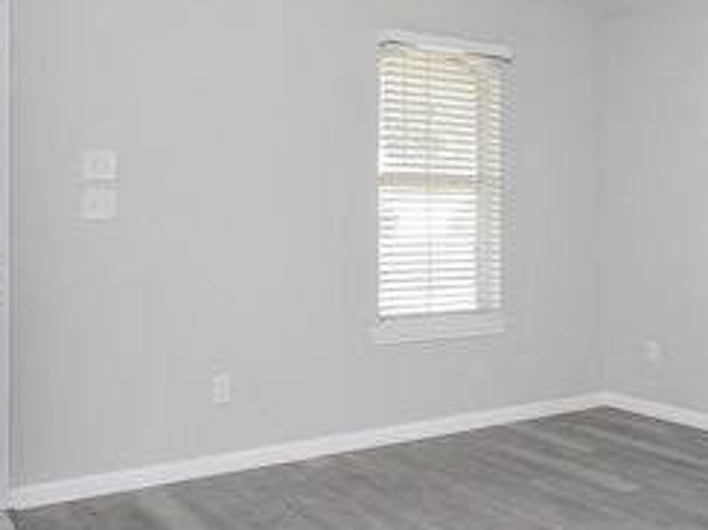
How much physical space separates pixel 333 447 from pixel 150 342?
112 centimetres

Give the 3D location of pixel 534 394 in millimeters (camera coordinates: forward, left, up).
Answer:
(5350, -1202, -846)

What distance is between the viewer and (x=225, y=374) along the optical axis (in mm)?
4372

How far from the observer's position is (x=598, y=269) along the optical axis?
562 centimetres

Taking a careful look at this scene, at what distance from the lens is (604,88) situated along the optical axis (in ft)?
18.3

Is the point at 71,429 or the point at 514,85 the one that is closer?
the point at 71,429

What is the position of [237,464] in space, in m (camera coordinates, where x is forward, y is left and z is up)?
(4.39, 0.53, -0.99)

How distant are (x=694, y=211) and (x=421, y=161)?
68.3 inches

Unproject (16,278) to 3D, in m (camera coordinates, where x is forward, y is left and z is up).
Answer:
(3.97, 1.40, -0.05)

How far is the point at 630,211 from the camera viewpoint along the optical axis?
5404 millimetres

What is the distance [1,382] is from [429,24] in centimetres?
284

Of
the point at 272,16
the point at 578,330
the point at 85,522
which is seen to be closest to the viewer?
the point at 85,522

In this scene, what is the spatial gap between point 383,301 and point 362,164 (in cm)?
78

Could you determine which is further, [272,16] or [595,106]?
[595,106]

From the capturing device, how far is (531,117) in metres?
5.26

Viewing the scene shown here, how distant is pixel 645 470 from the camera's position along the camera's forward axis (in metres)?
4.09

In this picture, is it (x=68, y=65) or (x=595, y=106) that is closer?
(x=68, y=65)

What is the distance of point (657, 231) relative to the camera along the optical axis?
520 cm

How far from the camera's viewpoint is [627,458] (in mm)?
4308

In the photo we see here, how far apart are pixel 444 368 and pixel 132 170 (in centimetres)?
205

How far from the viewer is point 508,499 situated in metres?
3.76

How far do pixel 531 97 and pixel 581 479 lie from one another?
247cm

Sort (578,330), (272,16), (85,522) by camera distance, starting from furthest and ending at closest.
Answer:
(578,330)
(272,16)
(85,522)
